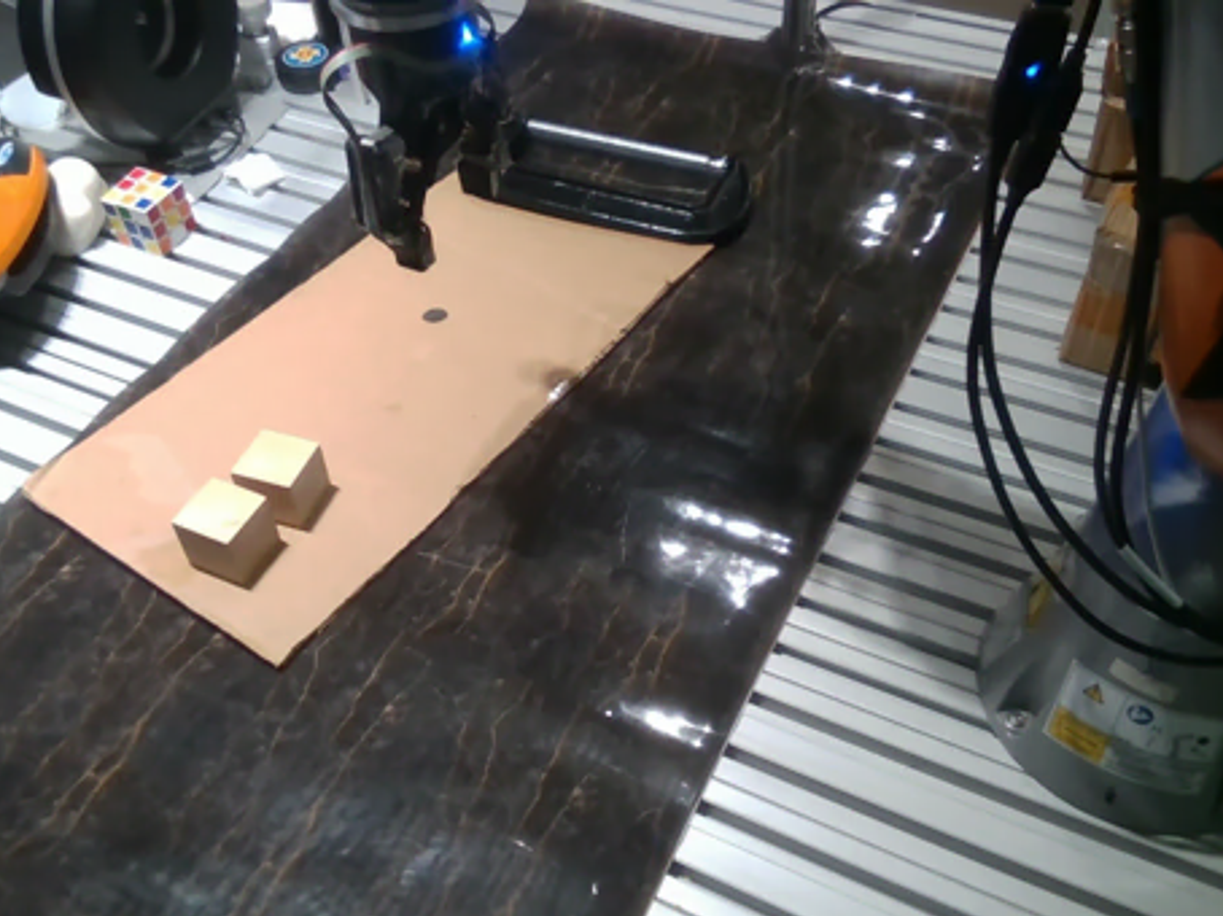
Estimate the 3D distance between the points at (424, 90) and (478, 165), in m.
0.126
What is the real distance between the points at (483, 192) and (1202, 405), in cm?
51.6
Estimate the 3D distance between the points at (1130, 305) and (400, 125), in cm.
42.9
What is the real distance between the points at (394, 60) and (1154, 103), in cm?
41.2
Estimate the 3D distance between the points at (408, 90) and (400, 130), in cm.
2.7
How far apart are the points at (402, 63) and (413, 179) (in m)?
0.077
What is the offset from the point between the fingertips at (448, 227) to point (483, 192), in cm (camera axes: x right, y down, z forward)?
2.2, -2.9, 2.2
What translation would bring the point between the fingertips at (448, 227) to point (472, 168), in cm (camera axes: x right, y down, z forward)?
1.5, -4.3, 1.0
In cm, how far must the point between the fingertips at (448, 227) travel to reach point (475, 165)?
4.8
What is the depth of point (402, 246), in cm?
79.0
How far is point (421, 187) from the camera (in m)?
0.765
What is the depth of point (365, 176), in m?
0.741
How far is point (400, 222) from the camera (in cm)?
76.4
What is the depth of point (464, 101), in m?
0.773
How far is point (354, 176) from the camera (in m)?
0.742
